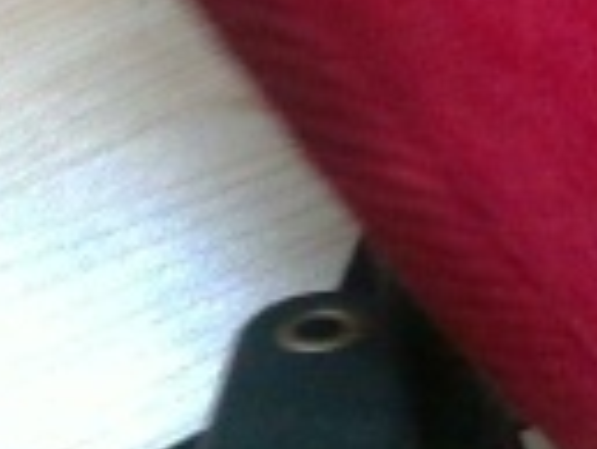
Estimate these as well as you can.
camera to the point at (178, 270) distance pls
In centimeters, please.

15

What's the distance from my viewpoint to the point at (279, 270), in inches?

6

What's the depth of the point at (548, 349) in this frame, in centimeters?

8

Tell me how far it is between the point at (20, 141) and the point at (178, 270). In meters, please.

0.03

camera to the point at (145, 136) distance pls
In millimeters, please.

155

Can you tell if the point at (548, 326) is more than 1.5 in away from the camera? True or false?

True

